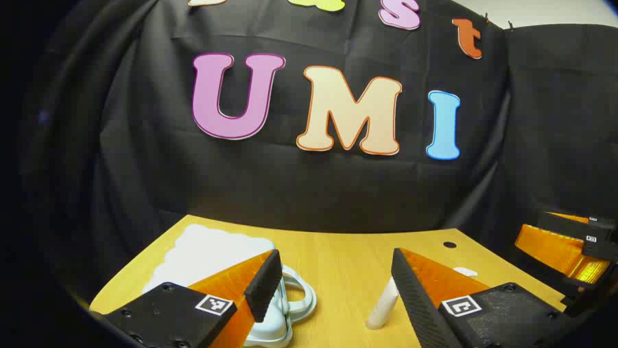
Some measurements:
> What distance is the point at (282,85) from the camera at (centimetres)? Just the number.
61.3
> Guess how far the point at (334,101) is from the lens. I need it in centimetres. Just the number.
63.2
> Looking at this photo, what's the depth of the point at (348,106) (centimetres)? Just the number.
63.5
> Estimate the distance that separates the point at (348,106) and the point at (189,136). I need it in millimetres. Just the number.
526
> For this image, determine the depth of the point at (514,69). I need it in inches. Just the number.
21.2
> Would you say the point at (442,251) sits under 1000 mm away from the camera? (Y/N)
Y
